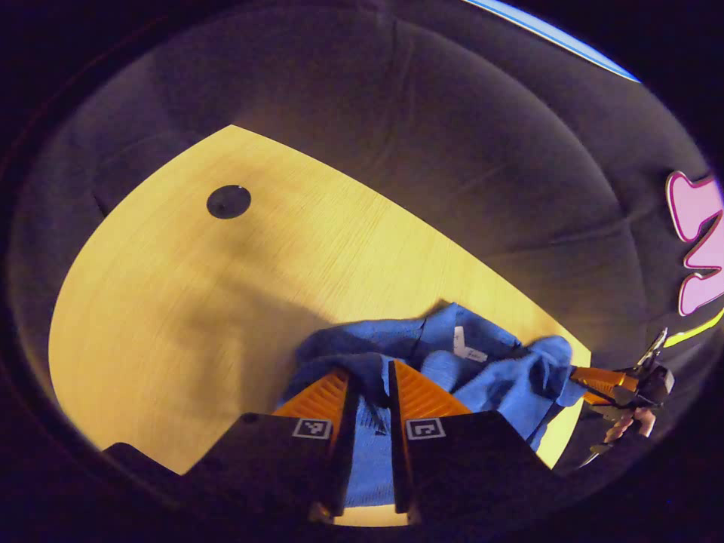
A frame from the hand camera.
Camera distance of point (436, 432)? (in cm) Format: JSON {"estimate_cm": 6.1}
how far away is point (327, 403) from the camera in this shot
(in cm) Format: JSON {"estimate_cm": 8.9}
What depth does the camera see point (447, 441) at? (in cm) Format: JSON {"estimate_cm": 5.5}
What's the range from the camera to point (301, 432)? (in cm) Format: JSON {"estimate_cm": 6.3}
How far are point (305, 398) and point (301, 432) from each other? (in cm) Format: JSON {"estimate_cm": 3.0}
